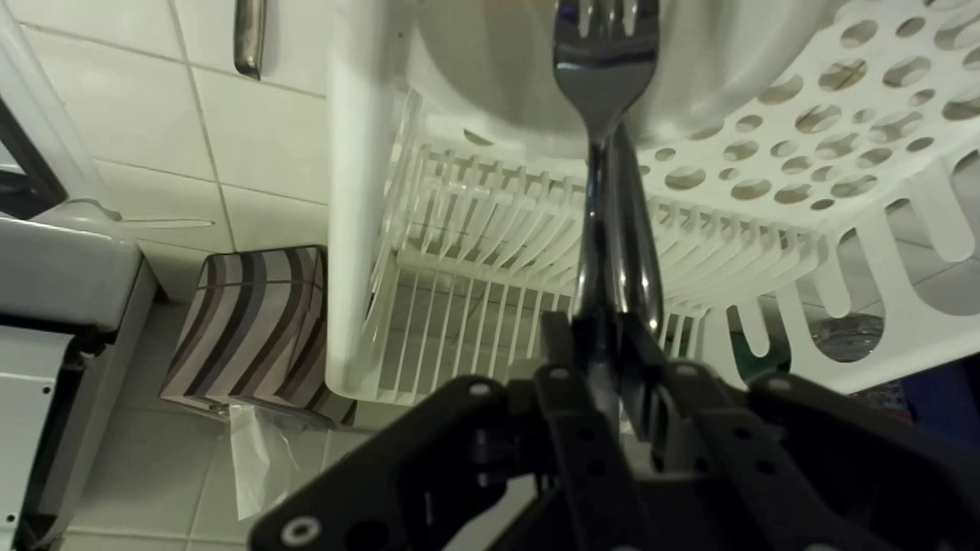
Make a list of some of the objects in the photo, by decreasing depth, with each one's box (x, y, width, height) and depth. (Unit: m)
- white stove: [0, 5, 156, 544]; 0.487 m
- striped box: [160, 246, 195, 182]; 0.449 m
- clear plastic bag: [228, 404, 77, 116]; 0.441 m
- white plastic dish rack: [326, 0, 654, 404]; 0.422 m
- metal utensil handle: [234, 0, 32, 80]; 0.284 m
- white plate: [407, 0, 420, 158]; 0.179 m
- metal utensil handle: [606, 122, 57, 216]; 0.157 m

